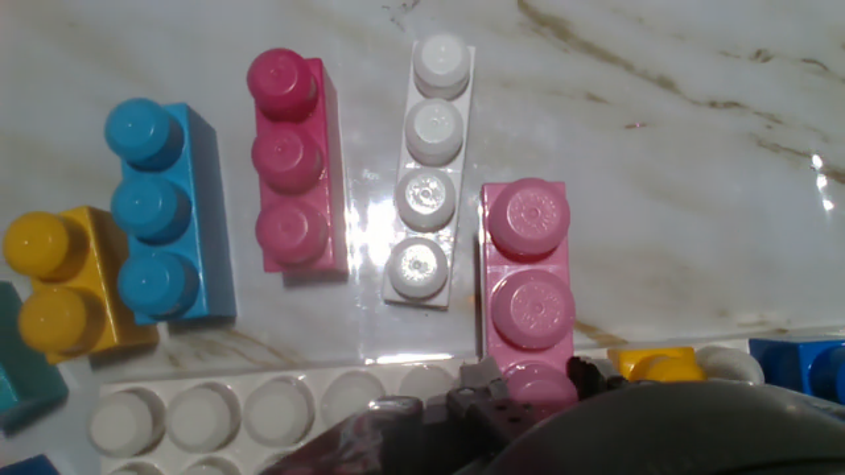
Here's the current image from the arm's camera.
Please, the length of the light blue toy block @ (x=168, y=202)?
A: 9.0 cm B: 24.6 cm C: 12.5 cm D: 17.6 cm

A: 9.0 cm

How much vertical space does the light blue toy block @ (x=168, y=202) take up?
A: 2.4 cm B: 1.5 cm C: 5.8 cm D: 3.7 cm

C: 5.8 cm

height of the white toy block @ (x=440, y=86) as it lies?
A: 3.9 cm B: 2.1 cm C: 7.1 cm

A: 3.9 cm

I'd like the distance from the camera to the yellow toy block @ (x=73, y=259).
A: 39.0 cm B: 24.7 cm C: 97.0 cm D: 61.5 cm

B: 24.7 cm

